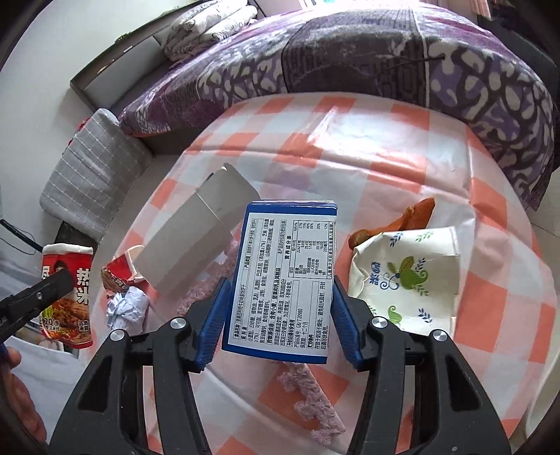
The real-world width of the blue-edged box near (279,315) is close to 2.1 inches.
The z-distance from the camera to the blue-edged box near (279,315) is 4.1 inches.
